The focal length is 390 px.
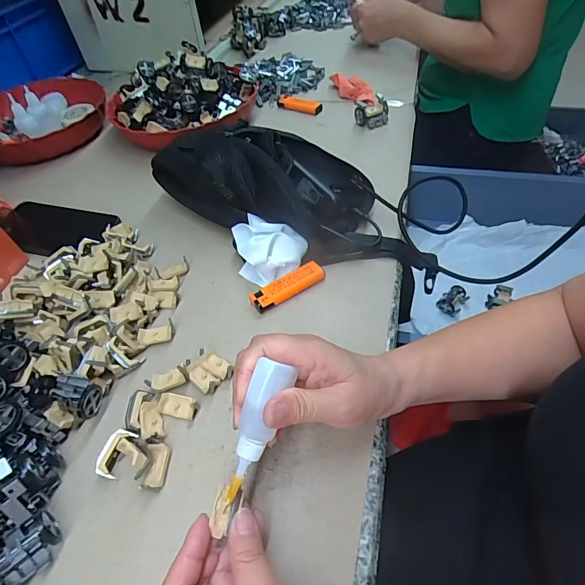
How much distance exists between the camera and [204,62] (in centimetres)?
62.2

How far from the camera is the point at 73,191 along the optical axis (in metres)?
0.556

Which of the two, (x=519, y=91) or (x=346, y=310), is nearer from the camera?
(x=346, y=310)

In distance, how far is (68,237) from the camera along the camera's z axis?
1.733 ft

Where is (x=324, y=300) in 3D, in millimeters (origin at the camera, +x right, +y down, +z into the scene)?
(33, 9, 397)

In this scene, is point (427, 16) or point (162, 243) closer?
point (162, 243)

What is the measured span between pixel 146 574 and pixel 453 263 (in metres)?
0.697

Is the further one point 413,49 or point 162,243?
point 413,49

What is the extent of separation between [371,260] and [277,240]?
10.4 centimetres

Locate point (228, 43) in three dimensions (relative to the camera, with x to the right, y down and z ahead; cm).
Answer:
(-15.2, -59.0, 91.9)

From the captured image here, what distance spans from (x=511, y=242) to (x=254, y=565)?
755mm

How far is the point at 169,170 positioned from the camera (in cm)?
46.5

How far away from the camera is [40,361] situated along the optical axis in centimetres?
35.4

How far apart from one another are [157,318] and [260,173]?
0.190 metres

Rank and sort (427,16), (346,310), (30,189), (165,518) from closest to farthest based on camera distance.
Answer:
1. (165,518)
2. (346,310)
3. (30,189)
4. (427,16)

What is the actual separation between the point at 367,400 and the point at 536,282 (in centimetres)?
62.3

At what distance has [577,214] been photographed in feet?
2.393

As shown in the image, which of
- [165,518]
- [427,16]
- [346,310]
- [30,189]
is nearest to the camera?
[165,518]

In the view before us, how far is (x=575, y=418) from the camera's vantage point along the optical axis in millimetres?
209

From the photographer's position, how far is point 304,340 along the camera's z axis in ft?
0.827

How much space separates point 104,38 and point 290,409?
0.977m

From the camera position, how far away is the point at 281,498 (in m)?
0.281

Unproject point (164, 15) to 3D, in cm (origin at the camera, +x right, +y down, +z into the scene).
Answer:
(-25.8, -56.0, 78.2)
